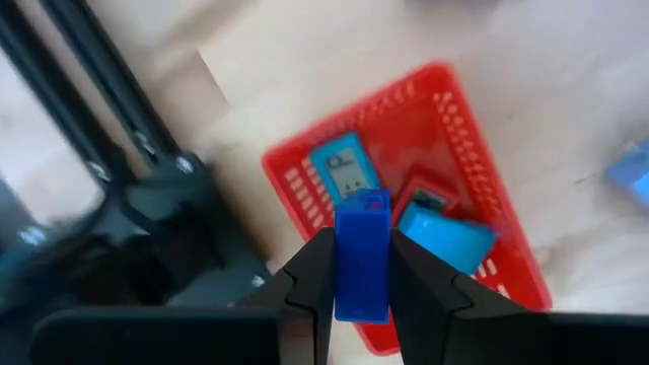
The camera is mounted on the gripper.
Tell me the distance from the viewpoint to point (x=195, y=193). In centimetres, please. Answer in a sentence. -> In camera coordinates, point (x=195, y=193) has a depth of 24.9 cm.
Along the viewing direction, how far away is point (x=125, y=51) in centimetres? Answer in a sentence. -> Measured from the camera, point (x=125, y=51) is 24.9 cm away.
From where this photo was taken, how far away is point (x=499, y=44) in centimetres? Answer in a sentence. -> The distance from the camera to point (x=499, y=44) is 19.6 cm.
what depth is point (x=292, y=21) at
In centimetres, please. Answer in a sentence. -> From where the picture was taken, point (x=292, y=21) is about 21.7 cm away.
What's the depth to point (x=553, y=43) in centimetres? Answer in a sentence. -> From the viewpoint of this photo, point (x=553, y=43) is 19.0 cm away.
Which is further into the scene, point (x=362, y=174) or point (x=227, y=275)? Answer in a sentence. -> Seen from the camera, of point (x=362, y=174) and point (x=227, y=275) the further one is point (x=227, y=275).
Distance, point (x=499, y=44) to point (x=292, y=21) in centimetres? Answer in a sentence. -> In the real scene, point (x=499, y=44) and point (x=292, y=21) are separated by 13.1 cm, point to point.
